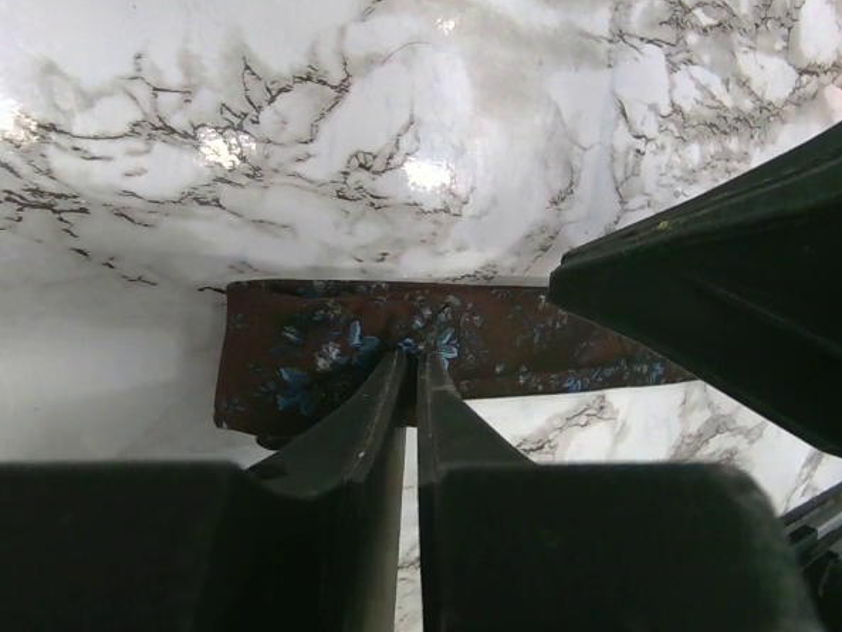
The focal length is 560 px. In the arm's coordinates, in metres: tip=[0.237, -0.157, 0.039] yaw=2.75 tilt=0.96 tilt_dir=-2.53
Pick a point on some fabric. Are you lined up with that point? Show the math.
Fabric: at (304, 341)
Where the gripper would land if lowered straight down: (359, 351)
Offset right in the picture ~ -0.025 m
Offset up in the picture ~ 0.009 m
Picture right, in the arm's axes = (cos(yaw), sin(yaw)) = (cos(2.75), sin(2.75)) = (-0.924, 0.382)
Picture up, in the arm's axes = (-sin(yaw), cos(yaw)) = (-0.382, -0.924)
Move = offset right * picture right + offset up * picture up = -0.025 * (-0.924, 0.382) + 0.009 * (-0.382, -0.924) = (0.020, -0.018) m
Goal = tip + move = (0.237, -0.157) + (0.020, -0.018) = (0.257, -0.175) m
Length of the move = sqrt(0.020**2 + (-0.018)**2) = 0.027 m
Lined up (within 0.02 m)? 0.027 >= 0.02, so no
